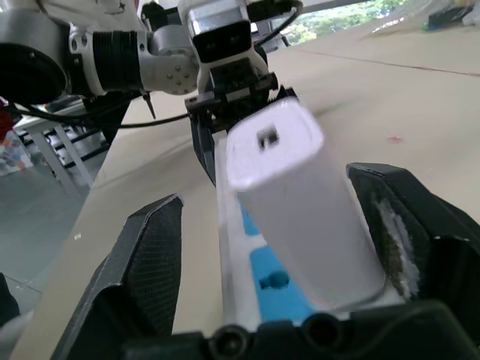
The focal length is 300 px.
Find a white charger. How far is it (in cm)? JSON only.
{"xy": [283, 174], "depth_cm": 7.5}
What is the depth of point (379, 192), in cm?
7.4
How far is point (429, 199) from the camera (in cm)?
6.4
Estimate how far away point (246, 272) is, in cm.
9.5
